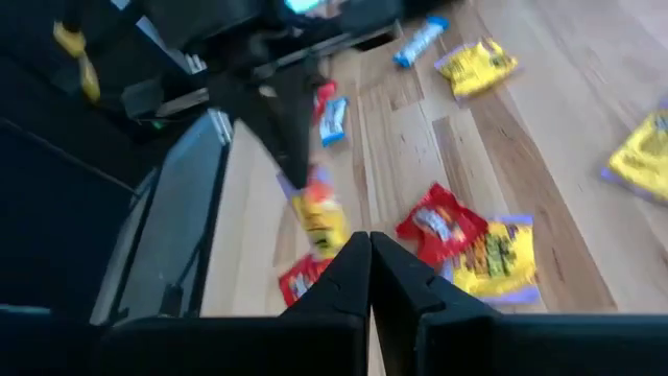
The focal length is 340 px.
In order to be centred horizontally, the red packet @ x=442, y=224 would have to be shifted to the left.
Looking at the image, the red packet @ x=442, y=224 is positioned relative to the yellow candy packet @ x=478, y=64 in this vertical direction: down.
